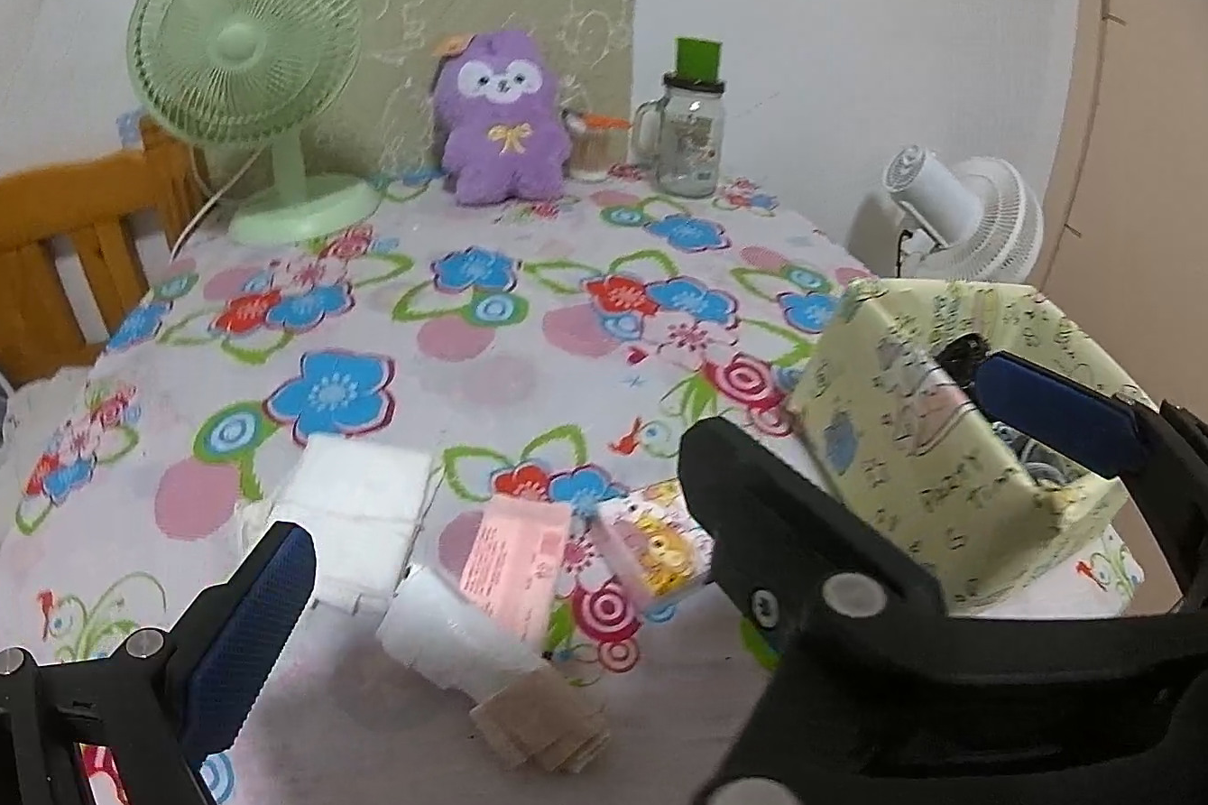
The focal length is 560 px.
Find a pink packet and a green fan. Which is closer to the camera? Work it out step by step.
Pink packet: pixel (515, 559), depth: about 22.5 cm
Green fan: pixel (244, 24), depth: about 33.5 cm
Compare the depths: 22.5 < 33.5
Answer: pink packet
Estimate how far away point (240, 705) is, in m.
0.073
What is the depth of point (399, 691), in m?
0.185
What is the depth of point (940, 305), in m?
0.251
